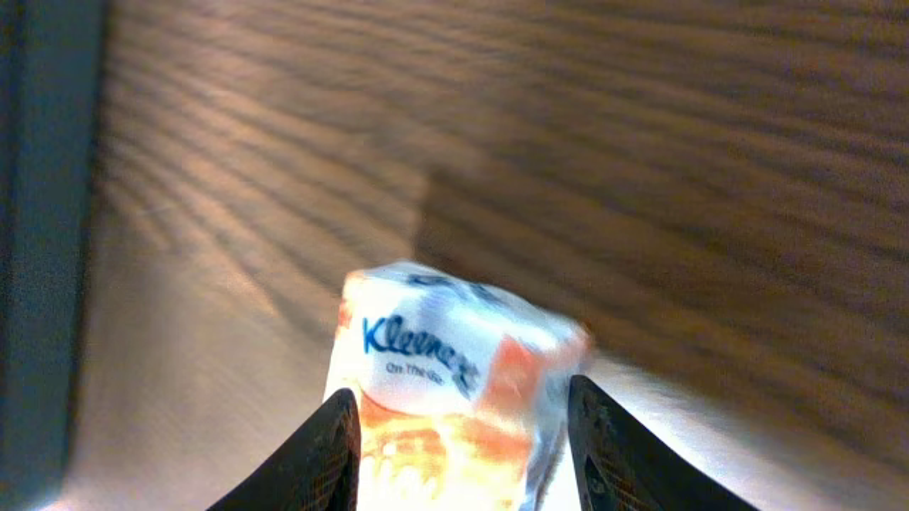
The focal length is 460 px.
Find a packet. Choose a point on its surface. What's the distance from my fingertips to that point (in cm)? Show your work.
Where the fingertips would meet: pixel (449, 423), depth ≈ 9.5 cm
Packet: pixel (456, 359), depth ≈ 9.3 cm
Forward = object depth − fingertip depth = 9.3 − 9.5 = -0.2 cm
Right of the fingertips ≈ 0.1 cm
Down from the fingertips ≈ -1.3 cm
Straight-line distance = √(forward² + right² + down²) = √((-0.2)² + 0.1² + (-1.3)²) = 1.3 cm
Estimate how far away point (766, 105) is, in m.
0.092
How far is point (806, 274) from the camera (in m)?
0.090
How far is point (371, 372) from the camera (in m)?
0.096
